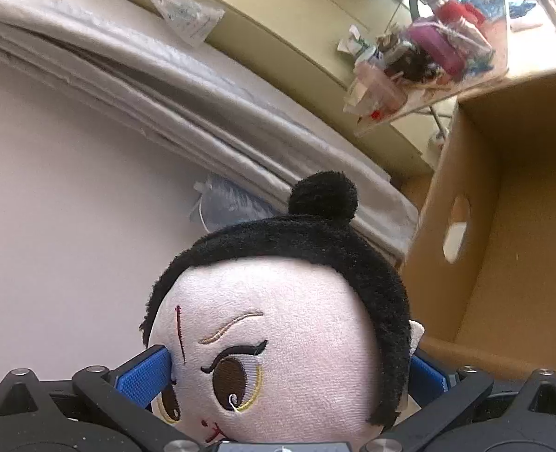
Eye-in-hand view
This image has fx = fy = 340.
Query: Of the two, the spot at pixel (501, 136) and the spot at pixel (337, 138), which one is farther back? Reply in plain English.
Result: I'd go with the spot at pixel (337, 138).
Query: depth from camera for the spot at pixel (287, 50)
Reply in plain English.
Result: Looks like 1107 mm.
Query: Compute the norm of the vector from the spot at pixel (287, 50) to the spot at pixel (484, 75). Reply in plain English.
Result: Somewhere around 686 mm.
